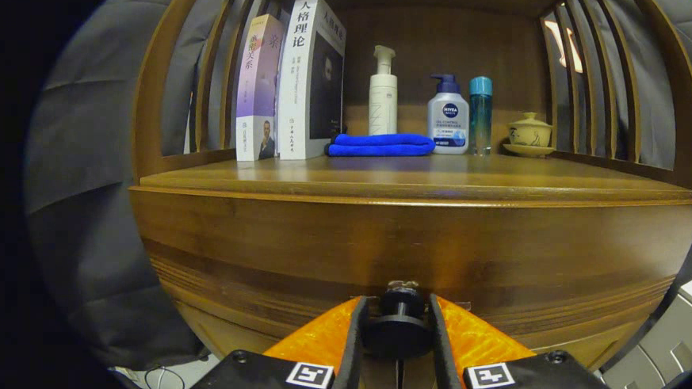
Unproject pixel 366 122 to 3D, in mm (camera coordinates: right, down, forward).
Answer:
(34, -155, 470)

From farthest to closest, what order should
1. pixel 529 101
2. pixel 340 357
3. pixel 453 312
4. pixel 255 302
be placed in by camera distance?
pixel 529 101
pixel 255 302
pixel 453 312
pixel 340 357

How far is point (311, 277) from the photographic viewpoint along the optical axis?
0.158 metres

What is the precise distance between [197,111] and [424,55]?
1.340 ft

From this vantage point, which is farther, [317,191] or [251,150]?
[251,150]

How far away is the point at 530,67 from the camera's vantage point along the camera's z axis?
0.356 meters

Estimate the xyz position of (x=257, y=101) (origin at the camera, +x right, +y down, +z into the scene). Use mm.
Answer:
(-119, -134, 301)

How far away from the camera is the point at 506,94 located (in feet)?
1.273

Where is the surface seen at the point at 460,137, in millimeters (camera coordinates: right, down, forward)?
(160, -96, 337)

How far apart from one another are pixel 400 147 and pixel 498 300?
235 mm

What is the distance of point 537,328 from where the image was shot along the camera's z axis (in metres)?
0.122

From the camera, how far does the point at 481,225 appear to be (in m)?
0.120

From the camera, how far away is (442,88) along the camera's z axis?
33.1 cm

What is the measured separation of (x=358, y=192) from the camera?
0.142 metres

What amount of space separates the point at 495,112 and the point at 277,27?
16.23 inches

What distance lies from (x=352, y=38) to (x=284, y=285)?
52.0cm

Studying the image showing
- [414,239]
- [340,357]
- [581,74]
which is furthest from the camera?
[581,74]

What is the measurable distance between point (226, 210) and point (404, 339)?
0.140 metres

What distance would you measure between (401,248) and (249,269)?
0.111 metres

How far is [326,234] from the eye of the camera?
14.7cm

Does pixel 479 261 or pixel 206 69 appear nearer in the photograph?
pixel 479 261

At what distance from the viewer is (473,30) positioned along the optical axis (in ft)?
1.231

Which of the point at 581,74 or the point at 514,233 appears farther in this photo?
the point at 581,74
